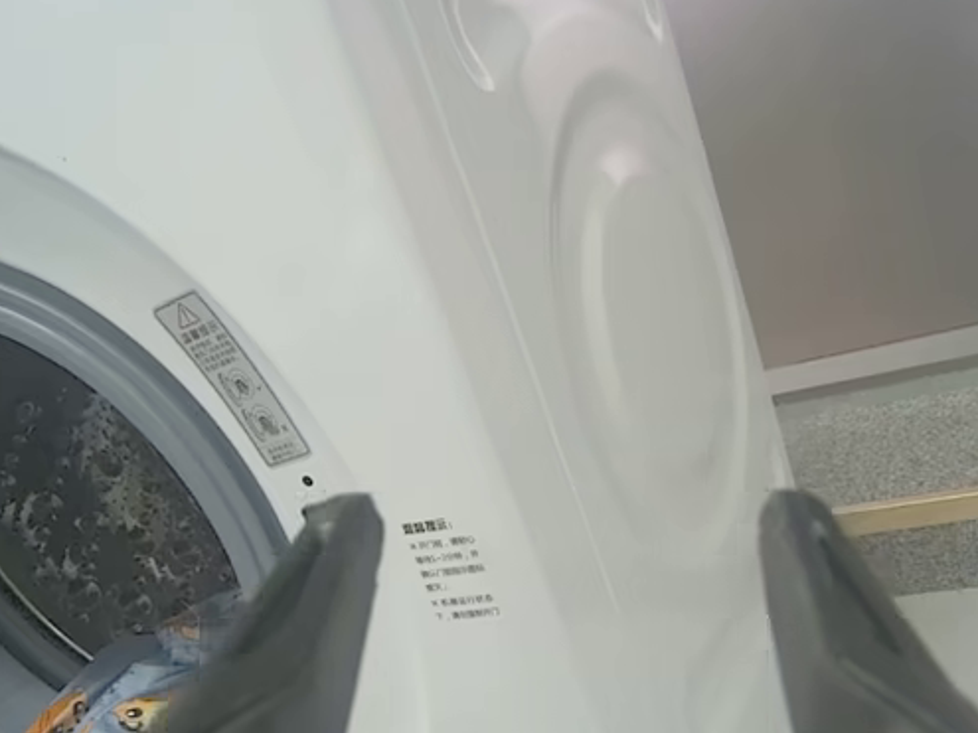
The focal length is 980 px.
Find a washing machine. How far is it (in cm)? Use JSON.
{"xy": [74, 170], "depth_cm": 36.8}
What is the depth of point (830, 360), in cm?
121.5
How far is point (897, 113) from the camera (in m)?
1.11
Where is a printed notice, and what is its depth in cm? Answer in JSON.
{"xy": [451, 566], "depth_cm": 38.0}
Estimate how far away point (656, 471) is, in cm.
50.2
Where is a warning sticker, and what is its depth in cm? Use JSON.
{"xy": [188, 319], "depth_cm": 39.6}
